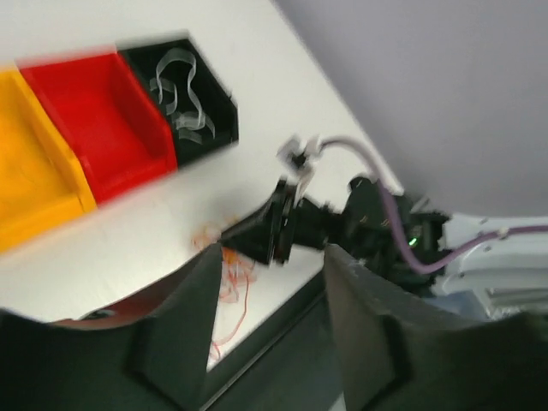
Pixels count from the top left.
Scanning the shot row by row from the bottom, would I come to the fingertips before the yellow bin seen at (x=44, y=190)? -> yes
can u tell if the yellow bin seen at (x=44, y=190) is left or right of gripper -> left
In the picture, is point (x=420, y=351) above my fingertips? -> no
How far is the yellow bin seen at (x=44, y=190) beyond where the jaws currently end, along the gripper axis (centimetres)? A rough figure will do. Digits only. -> 20
